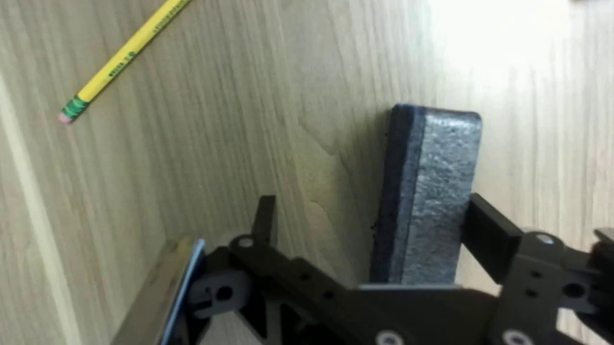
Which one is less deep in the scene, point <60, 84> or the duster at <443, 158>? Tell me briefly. The duster at <443, 158> is nearer the lens.
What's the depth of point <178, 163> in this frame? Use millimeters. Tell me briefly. Around 210mm.
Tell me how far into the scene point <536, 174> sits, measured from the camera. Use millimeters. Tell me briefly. About 193mm.
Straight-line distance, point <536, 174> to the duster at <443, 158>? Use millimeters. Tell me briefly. I get 81mm.
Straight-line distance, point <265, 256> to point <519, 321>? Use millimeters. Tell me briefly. Straight line: 67mm.
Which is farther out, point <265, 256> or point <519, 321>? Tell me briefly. It would be point <265, 256>.
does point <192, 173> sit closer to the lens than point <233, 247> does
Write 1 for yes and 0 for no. 0
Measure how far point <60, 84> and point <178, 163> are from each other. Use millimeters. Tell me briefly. About 84mm, straight-line.
